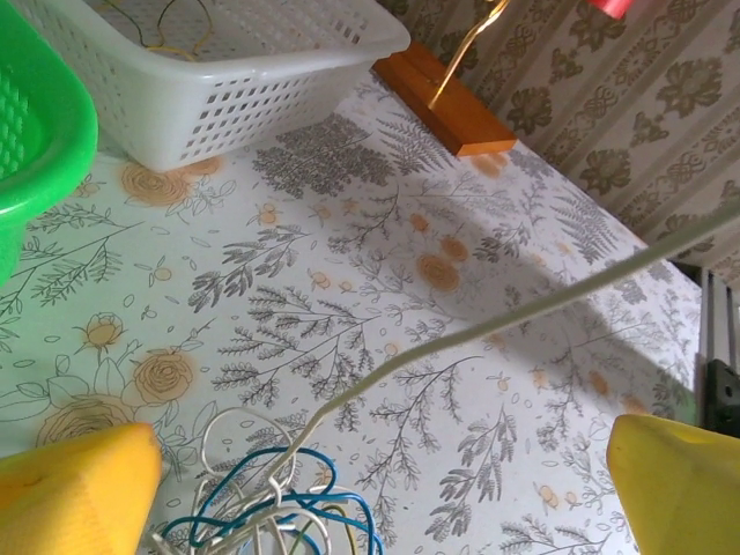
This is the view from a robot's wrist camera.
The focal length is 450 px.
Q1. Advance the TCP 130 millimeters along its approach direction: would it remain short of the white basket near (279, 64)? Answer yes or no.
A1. yes

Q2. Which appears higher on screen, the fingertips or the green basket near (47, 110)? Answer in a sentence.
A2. The green basket near (47, 110) is higher in the picture.

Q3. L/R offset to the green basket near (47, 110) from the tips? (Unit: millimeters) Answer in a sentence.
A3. Measured sideways from the fingers, the position of the green basket near (47, 110) is 134 millimeters to the left.

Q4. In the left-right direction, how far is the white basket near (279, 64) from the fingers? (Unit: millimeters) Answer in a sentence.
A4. The side offset from the fingertips to the white basket near (279, 64) works out to 56 millimeters to the left.

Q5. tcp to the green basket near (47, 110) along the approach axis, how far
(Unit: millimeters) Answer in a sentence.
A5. Measured along the approach axis, the fingertips are short of the green basket near (47, 110) by 122 millimeters.

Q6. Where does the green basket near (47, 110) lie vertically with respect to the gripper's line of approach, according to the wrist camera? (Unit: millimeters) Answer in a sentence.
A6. The gripper-frame vertical offset from the gripper line to the green basket near (47, 110) comes out to 54 millimeters up.

